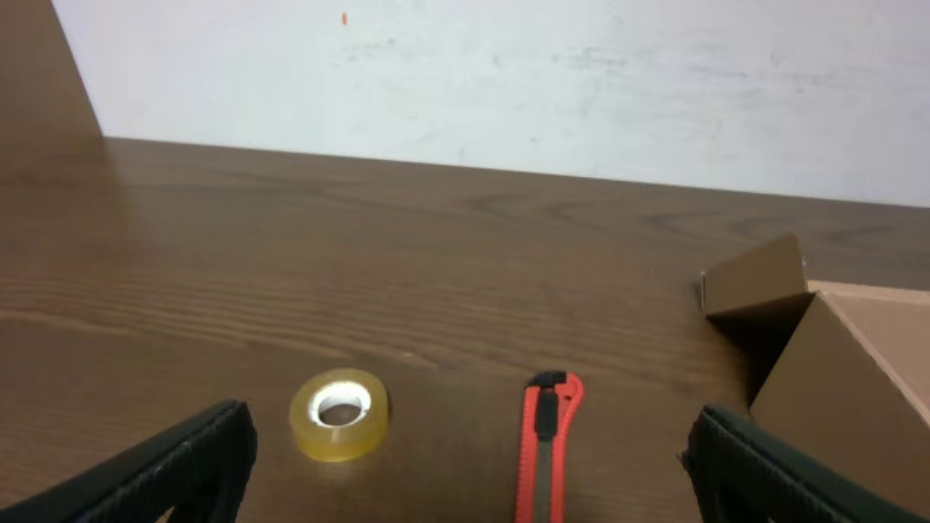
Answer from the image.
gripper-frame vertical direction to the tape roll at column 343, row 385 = down
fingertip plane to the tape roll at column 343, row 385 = 0.156 m
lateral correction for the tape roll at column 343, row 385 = left
